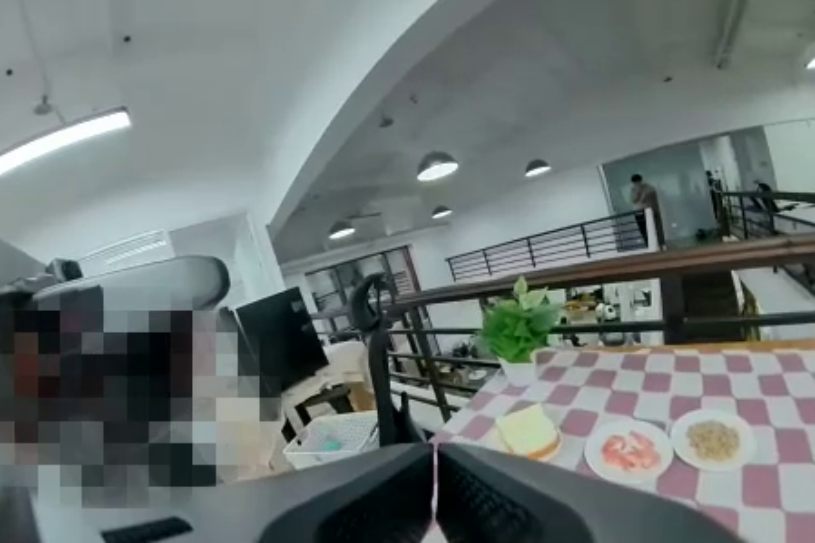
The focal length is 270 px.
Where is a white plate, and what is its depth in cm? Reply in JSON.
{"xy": [618, 427], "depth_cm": 44.8}
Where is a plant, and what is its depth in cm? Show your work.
Position in the image: (518, 327)
Endpoints: (490, 351), (547, 297)
Apparent size = √((547 - 490)² + (351 - 297)²) = 79 px
Physical size ≈ 18.8 cm
Depth = focal length × physical size / apparent size = 270 × 18.8 / 79 = 64.3 cm
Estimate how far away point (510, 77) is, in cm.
303.5
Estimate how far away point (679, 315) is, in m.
0.68
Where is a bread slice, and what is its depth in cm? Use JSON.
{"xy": [529, 434], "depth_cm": 50.0}
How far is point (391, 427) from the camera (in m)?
0.79
